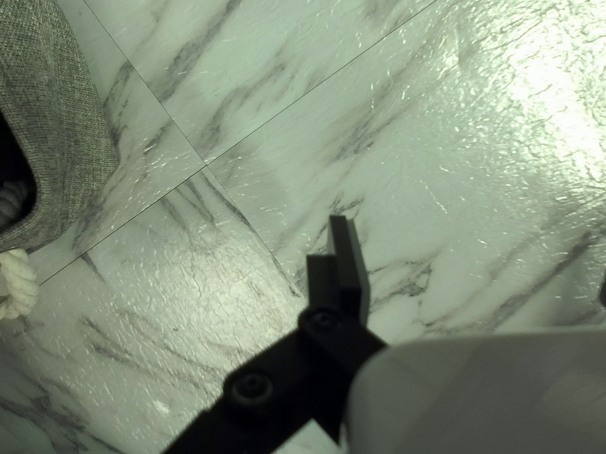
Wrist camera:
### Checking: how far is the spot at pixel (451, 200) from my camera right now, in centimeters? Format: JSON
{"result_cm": 36.5}

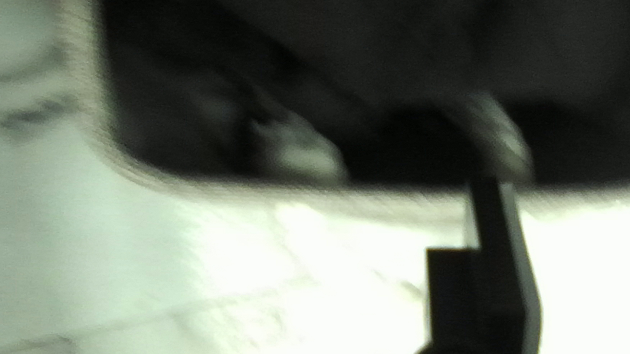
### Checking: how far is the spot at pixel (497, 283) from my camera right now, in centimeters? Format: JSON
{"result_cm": 11.0}

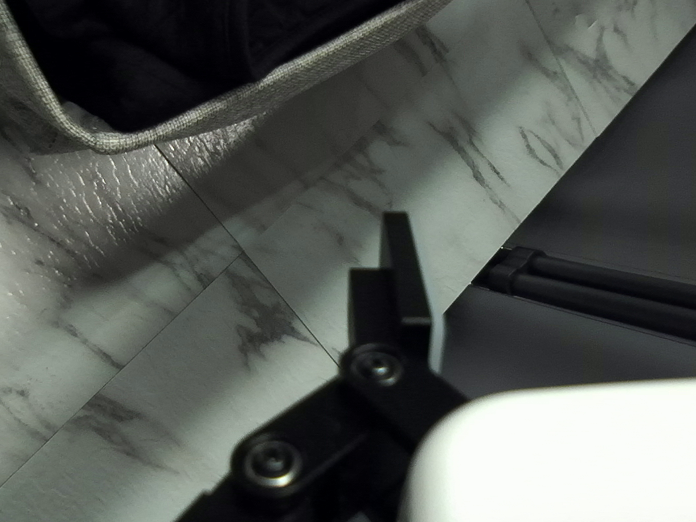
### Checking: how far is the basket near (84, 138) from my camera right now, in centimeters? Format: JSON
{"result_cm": 27.6}

